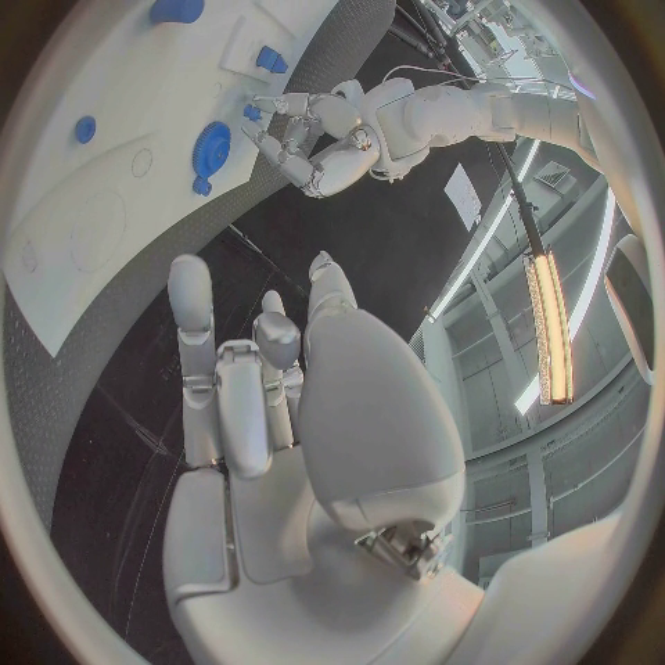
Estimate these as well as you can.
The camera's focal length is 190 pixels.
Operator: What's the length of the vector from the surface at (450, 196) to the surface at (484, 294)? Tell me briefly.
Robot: About 2.054m, straight-line.
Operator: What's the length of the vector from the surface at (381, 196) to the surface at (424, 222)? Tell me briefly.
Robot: About 0.287m, straight-line.
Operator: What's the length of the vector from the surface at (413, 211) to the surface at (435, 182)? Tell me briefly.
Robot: About 0.203m, straight-line.
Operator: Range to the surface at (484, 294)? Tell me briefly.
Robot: It's roughly 2.157m from the lens.
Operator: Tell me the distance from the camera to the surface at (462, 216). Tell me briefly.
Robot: Roughly 0.905m.
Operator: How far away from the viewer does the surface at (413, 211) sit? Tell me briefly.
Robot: Roughly 0.913m.
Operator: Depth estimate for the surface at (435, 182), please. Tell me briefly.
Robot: Roughly 0.831m from the viewpoint.
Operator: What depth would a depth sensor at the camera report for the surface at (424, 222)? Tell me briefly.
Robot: 0.936m, roughly.
